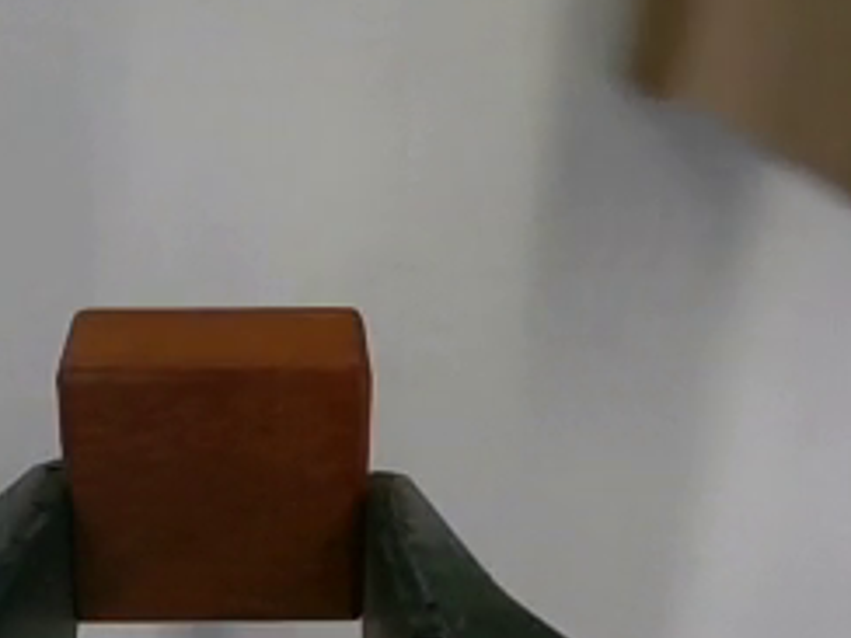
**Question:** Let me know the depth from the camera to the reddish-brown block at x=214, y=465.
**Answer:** 12.8 cm

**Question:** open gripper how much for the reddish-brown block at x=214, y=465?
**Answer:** 2.8 cm

